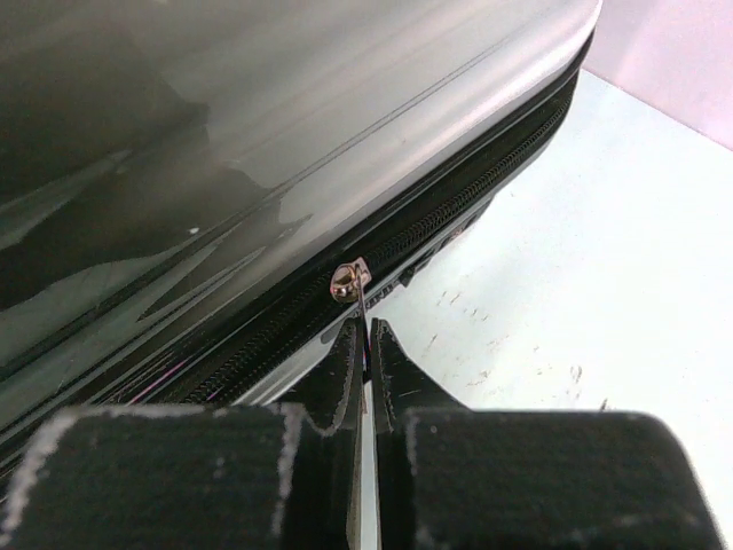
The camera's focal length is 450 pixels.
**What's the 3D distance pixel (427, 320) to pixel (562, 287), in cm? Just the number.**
9

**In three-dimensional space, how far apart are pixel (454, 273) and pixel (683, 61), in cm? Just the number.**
21

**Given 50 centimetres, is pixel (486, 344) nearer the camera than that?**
yes

